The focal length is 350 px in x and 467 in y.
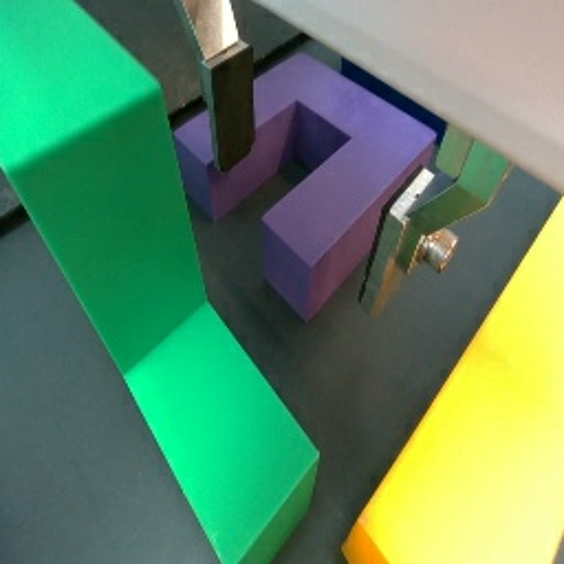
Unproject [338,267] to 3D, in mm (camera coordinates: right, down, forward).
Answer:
(29, -6, 158)

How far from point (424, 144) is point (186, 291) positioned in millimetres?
138

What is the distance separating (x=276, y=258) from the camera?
155 millimetres

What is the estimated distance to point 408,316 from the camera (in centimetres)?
16.2

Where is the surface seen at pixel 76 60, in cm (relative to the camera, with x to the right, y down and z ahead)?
(-4.3, -3.6, 7.3)

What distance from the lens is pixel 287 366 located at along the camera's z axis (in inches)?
5.91

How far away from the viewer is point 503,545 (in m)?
0.085

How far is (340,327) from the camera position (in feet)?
0.524

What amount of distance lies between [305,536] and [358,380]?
5.1 centimetres

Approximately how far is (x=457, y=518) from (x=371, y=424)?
0.168ft

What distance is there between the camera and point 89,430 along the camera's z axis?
0.137m

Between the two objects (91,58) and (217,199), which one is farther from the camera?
(217,199)

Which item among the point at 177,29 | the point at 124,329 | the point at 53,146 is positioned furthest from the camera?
the point at 177,29

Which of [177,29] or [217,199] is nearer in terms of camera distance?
[217,199]

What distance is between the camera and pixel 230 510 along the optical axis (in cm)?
8.2

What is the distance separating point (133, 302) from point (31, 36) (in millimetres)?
52

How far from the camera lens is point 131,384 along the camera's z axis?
0.098 meters

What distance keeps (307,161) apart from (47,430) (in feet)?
0.553

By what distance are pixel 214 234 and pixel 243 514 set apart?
126mm

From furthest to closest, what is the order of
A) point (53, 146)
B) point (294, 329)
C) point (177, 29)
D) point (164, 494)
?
point (177, 29) → point (294, 329) → point (164, 494) → point (53, 146)

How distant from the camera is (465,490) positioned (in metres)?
0.091

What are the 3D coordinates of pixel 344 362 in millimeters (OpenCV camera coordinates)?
(30, 26, 151)

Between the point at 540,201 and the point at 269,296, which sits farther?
the point at 540,201
